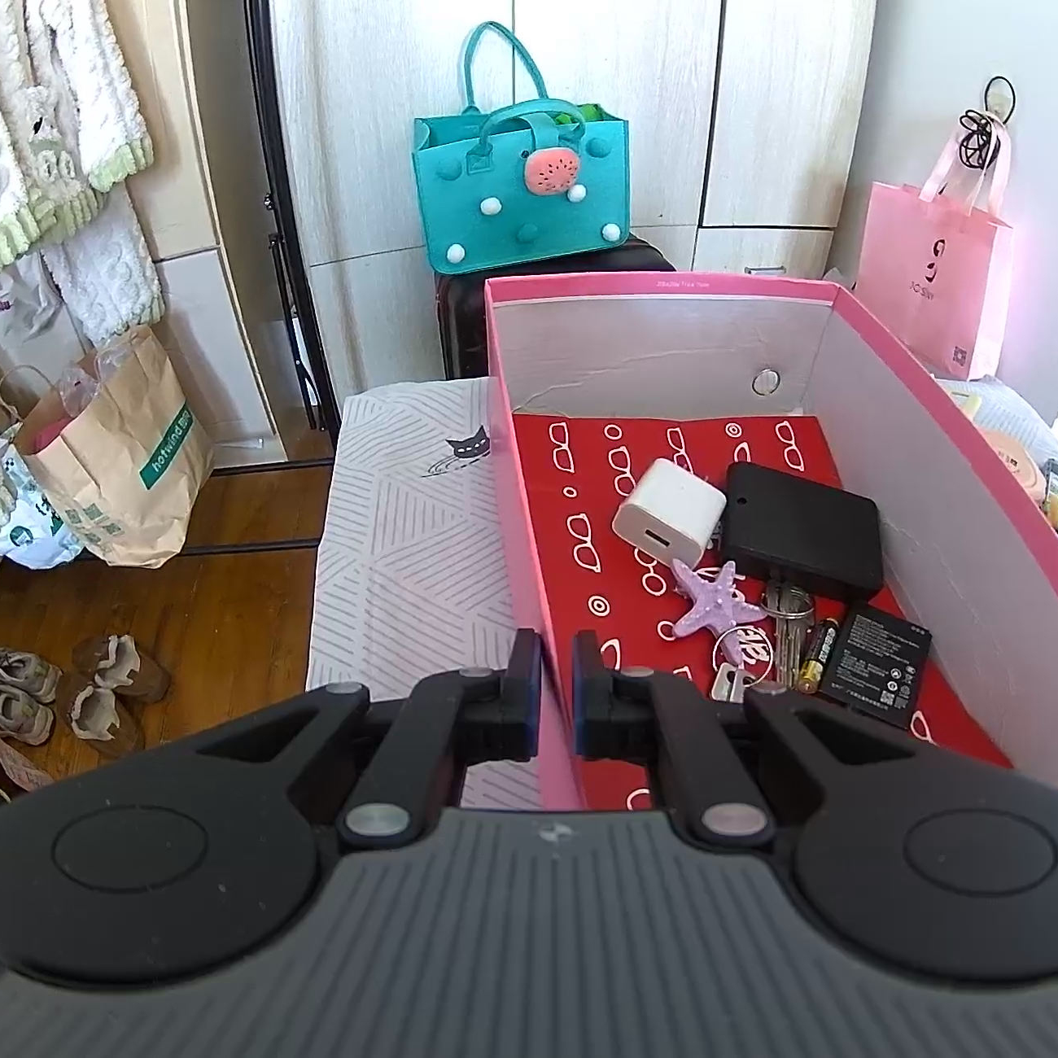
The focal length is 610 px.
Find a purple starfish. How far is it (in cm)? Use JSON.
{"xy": [710, 605], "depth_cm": 25.7}
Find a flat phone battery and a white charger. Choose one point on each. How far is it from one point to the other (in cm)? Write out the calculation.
Flat phone battery: pixel (875, 666), depth ~ 24.4 cm
White charger: pixel (669, 513), depth ~ 26.9 cm
Gap across the image ~ 11.9 cm
Depth gap = 26.9 - 24.4 = 2.5 cm
Distance = sqrt(gap across the image**2 + depth gap**2) = sqrt(11.9**2 + 2.5**2) = 12.2 cm
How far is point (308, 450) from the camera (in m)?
1.305
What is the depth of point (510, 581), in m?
0.262
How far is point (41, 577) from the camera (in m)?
1.037
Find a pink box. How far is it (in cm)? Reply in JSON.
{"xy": [951, 504], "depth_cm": 24.1}
